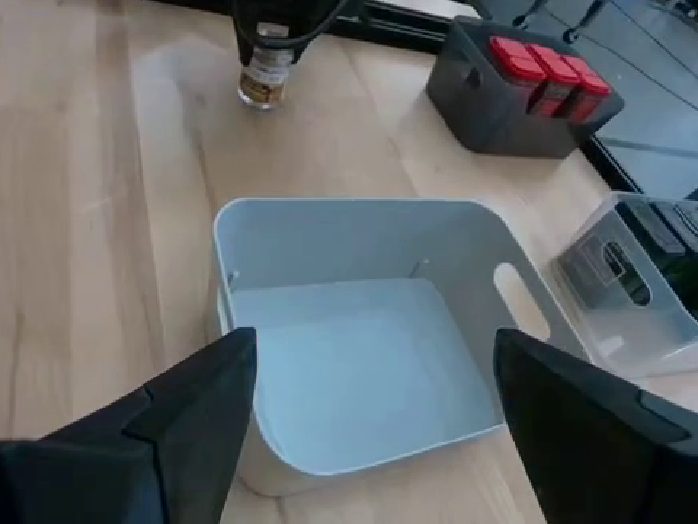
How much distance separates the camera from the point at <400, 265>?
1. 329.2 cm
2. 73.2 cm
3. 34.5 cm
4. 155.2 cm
3.

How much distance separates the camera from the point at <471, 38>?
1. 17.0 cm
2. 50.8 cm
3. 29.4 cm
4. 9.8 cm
2.

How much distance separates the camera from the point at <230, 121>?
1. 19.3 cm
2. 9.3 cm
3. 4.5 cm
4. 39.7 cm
4.

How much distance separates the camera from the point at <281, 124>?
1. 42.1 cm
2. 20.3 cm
1.

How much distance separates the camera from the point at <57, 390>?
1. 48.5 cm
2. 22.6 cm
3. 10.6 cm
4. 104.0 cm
2.

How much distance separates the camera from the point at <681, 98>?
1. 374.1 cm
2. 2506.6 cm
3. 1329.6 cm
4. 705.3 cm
1.

